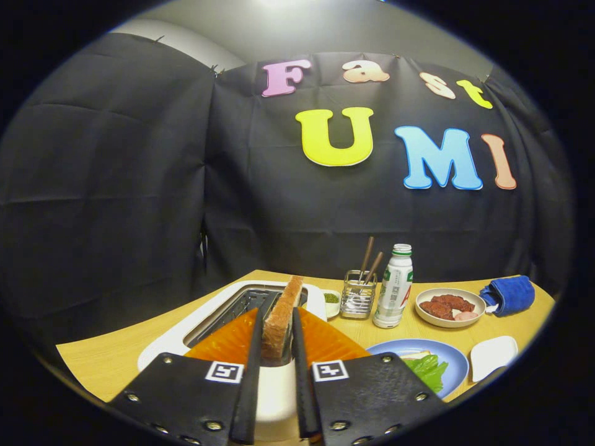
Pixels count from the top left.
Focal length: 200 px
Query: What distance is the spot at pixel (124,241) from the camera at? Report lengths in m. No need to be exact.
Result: 0.51 meters
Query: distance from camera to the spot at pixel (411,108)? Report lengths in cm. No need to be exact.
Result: 64 centimeters
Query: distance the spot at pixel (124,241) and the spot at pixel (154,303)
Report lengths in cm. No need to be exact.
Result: 31 centimeters
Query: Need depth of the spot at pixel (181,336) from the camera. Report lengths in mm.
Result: 111 millimeters
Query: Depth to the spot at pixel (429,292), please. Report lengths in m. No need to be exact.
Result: 0.46 meters
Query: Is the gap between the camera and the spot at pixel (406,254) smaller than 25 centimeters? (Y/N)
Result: N
